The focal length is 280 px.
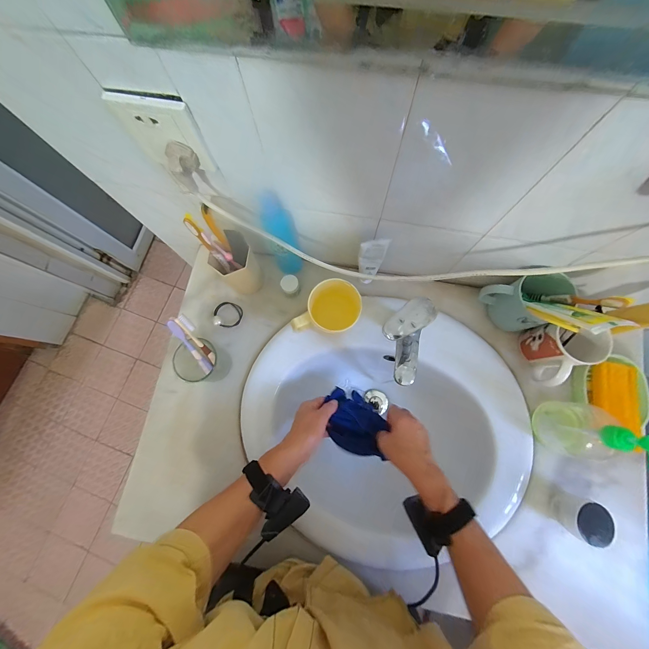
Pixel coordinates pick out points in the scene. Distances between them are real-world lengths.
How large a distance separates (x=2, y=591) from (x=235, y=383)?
5.287 feet

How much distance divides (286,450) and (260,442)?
13.3 centimetres

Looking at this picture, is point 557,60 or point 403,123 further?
point 403,123

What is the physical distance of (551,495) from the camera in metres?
0.482

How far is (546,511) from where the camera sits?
18.82 inches

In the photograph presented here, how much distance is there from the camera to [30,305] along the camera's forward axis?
123.6 centimetres

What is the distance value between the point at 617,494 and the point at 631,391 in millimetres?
176

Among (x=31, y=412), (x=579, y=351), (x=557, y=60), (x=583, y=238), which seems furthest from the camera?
(x=31, y=412)

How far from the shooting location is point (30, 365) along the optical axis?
4.358ft

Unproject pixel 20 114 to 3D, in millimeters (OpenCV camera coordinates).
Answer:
(-368, -255, 340)

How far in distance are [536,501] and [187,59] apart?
0.760 m

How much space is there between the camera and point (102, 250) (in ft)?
4.137

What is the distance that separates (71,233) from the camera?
44.63 inches

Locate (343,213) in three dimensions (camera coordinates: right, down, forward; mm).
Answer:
(28, -164, 416)

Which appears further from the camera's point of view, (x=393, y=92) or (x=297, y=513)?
(x=297, y=513)

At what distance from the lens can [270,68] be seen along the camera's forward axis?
24.0cm

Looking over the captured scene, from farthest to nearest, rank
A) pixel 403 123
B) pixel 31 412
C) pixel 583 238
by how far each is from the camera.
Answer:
1. pixel 31 412
2. pixel 583 238
3. pixel 403 123

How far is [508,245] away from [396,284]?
19.3 centimetres

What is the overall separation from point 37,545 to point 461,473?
1734mm

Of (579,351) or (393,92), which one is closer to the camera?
(393,92)

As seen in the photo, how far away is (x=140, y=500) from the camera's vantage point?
48.9 centimetres

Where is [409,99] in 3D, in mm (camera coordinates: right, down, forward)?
(72, -192, 239)

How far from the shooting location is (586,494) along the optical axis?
0.477 m
